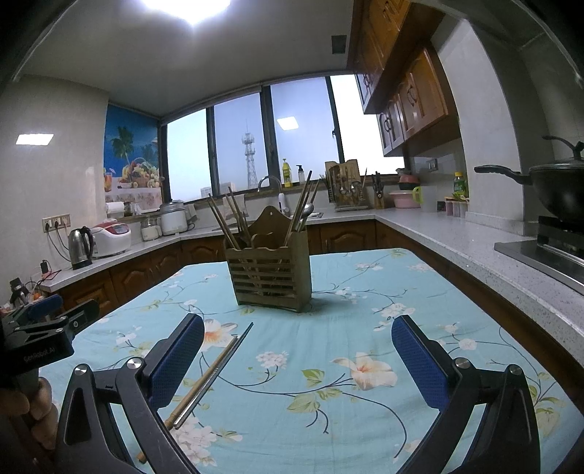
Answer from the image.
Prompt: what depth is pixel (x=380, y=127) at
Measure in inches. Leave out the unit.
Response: 65.8

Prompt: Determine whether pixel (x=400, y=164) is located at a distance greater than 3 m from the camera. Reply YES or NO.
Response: NO

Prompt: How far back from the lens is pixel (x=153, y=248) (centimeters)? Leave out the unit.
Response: 127.8

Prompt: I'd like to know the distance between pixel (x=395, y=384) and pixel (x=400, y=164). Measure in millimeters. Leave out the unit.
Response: 2126

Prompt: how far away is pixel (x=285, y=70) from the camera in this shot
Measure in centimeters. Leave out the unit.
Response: 169.6

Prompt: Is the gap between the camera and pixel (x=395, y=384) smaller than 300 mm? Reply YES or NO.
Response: YES

